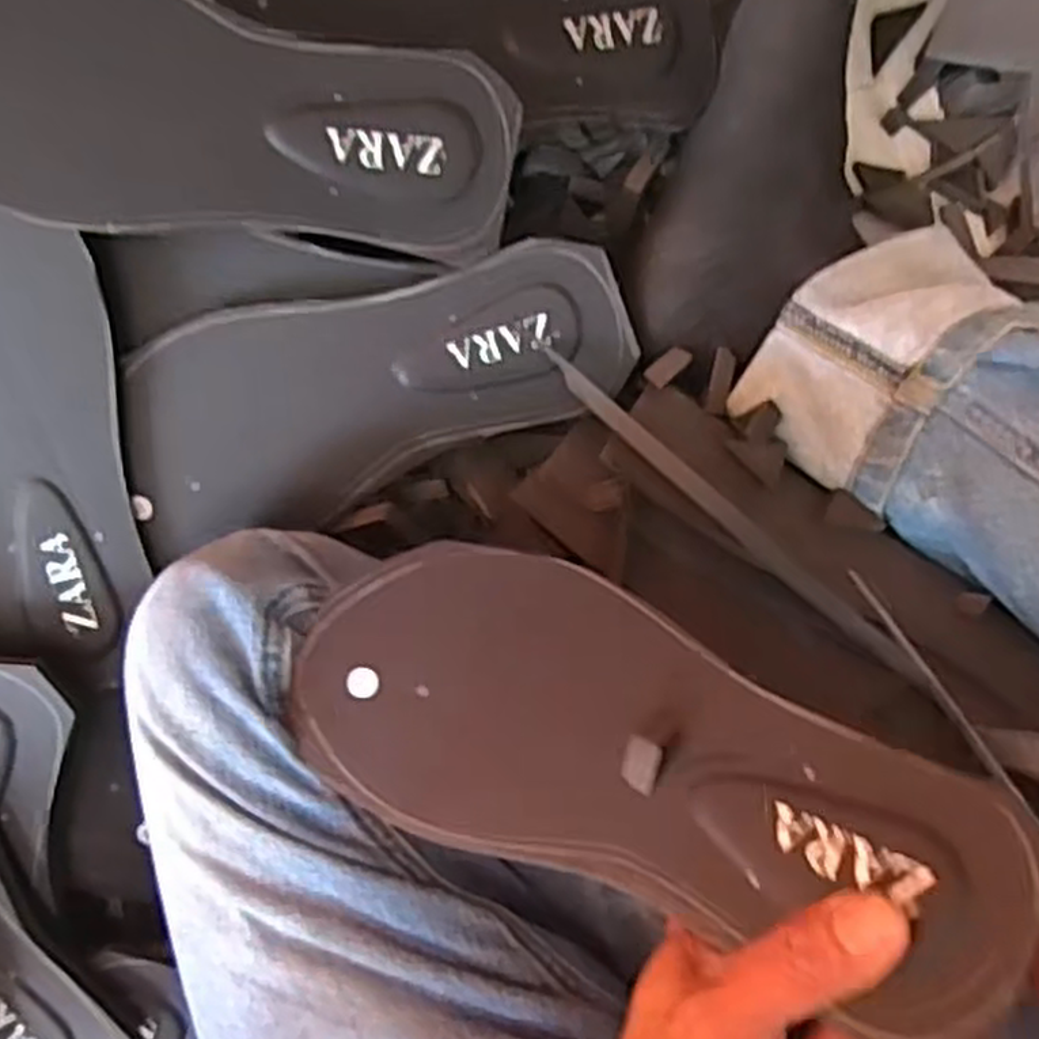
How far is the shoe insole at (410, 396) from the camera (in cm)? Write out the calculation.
Opposite edges: (127, 455), (632, 331)
Physical span ≈ 22.7 cm
Apparent span = √((632 − 127)² + (455 − 331)²) = 520 px
Focal length ≈ 1000 px
Depth = focal length × physical span / apparent span = 1000 × 22.7 / 520 = 43.7 cm
